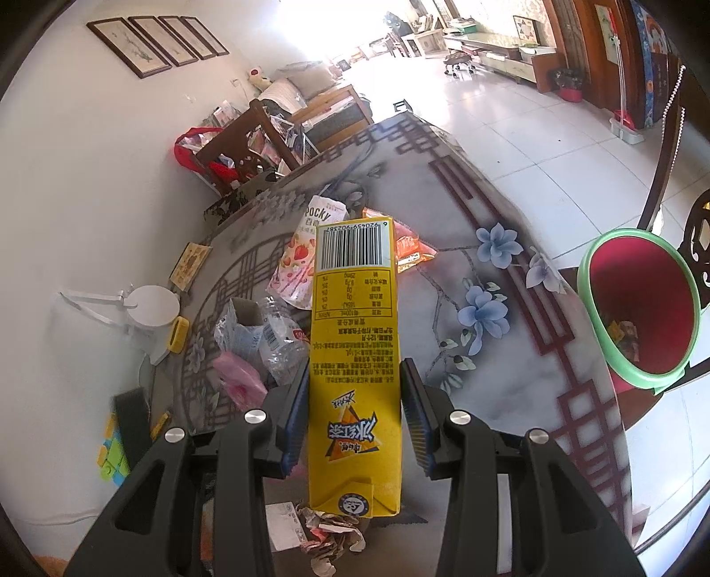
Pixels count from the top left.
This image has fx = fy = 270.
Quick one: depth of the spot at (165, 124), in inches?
35.7 inches

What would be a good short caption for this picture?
Gripper holding a carton over a cluttered table

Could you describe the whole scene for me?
A black two-fingered gripper holds a yellow carton, with its printing upside down, above a grey table decorated with blue flowers and dark red lattice patterns. Snack packets, clear plastic packaging and crumpled paper lie on the table, and a red bin with a light green rim stands to the right. Behind it is a bright room with a white tiled floor, wooden furniture and a row of framed pictures on the wall.

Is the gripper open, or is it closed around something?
Closed around a yellow carton

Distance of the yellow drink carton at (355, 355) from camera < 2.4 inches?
No

